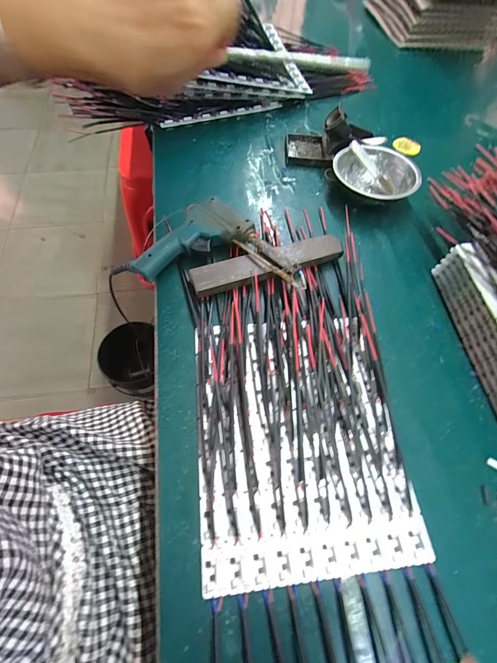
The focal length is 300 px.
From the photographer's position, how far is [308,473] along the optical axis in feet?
0.942

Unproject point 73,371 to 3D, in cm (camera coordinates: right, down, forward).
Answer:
(-59.4, 13.4, 102.9)

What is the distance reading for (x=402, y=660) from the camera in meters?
0.226

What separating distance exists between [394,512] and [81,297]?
3.872ft

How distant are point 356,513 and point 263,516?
0.277 ft

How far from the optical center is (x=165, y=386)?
32.0 centimetres

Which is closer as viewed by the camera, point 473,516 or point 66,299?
point 473,516

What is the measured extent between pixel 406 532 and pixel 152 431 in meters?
0.272

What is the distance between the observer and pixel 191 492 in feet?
0.900

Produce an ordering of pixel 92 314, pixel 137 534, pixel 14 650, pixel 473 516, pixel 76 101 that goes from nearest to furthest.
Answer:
1. pixel 14 650
2. pixel 473 516
3. pixel 137 534
4. pixel 76 101
5. pixel 92 314

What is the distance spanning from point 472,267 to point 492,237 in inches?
1.97

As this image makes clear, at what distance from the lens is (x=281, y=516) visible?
0.881 ft

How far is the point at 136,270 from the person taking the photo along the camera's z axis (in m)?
0.363

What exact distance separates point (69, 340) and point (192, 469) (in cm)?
98.7

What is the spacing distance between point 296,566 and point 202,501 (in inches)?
3.71

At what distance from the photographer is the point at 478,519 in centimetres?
27.9

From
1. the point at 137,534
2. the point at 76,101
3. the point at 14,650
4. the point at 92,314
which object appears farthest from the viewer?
the point at 92,314

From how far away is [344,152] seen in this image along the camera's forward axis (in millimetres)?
472

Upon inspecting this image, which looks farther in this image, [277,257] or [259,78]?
[259,78]

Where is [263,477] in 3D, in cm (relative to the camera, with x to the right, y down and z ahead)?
(1.4, 13.6, 28.3)

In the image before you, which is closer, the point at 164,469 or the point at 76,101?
the point at 164,469

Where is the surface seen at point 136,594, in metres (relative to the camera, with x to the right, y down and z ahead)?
(-0.110, 0.258, 0.298)

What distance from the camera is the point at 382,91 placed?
633 mm
